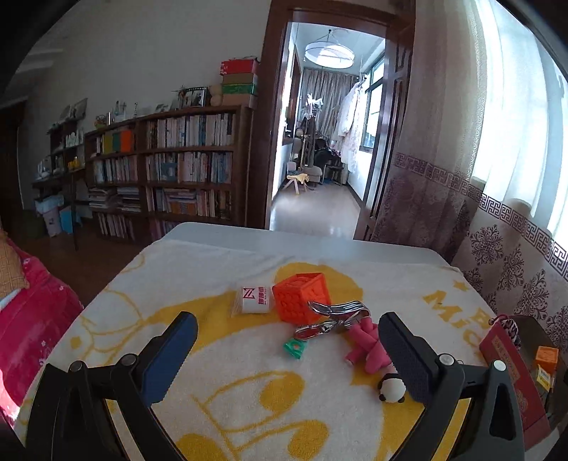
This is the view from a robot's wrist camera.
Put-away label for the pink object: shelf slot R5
What depth does the camera see the point located at 169,166 at in cm? Return JSON. -> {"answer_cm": 130.0}
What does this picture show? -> It shows a robot gripper's view of a table with a yellow-patterned white cloth and a few small objects on it, in a room with bookshelves and a tall doorway.
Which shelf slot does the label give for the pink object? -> The label gives shelf slot R5.
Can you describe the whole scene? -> Black gripper fingers reach over a table covered with a white and yellow cloth, where a small group of items includes an orange block-like object, a pink toy-like object and a shiny metal item. Behind the table are wooden shelves full of books and an open doorway leading to a bright room. Pale curtains with a dark pattern hang on the right.
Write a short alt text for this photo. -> Black gripper fingers over a cloth-covered table with small colorful objects, in a room lined with books.
